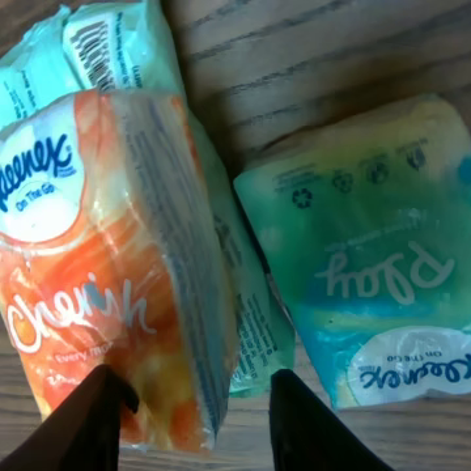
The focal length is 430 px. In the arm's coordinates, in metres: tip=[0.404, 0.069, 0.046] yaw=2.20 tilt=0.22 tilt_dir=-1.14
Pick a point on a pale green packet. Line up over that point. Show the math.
Pale green packet: at (100, 47)
Where the gripper would land: (204, 389)
Gap right in the picture ≈ -0.034 m
Gap up in the picture ≈ 0.071 m
Picture right, in the arm's axes = (cos(yaw), sin(yaw)) = (cos(2.20), sin(2.20)) = (-0.589, 0.808)
Picture up, in the arm's axes = (-sin(yaw), cos(yaw)) = (-0.808, -0.589)
Move = gap right × picture right + gap up × picture up = -0.034 × (-0.589, 0.808) + 0.071 × (-0.808, -0.589) = (-0.037, -0.069) m
Target = tip + move = (0.404, 0.069) + (-0.037, -0.069) = (0.367, 0.000) m
Length of the move = √((-0.037)² + (-0.069)²) = 0.078 m
Lined up before moving (within 0.02 m)? 0.078 ≥ 0.02, so no
